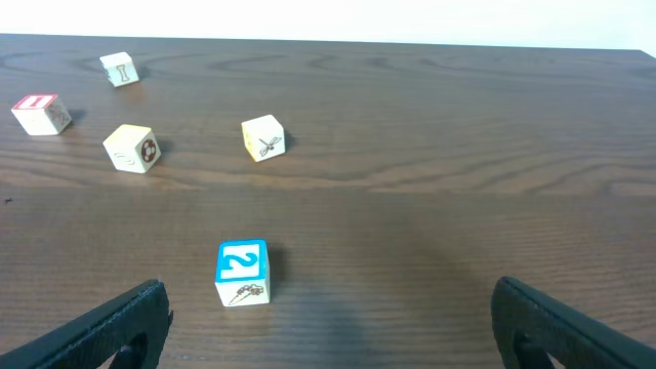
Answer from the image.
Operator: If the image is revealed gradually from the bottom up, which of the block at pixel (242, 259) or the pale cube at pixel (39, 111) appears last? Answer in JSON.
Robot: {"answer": "the pale cube"}
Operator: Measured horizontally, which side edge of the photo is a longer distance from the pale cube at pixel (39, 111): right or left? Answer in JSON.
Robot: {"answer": "right"}
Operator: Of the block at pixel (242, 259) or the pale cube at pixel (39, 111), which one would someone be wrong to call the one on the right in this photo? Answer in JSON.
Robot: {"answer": "the pale cube"}
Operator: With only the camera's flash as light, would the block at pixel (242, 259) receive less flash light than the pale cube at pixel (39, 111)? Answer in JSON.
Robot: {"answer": "no"}
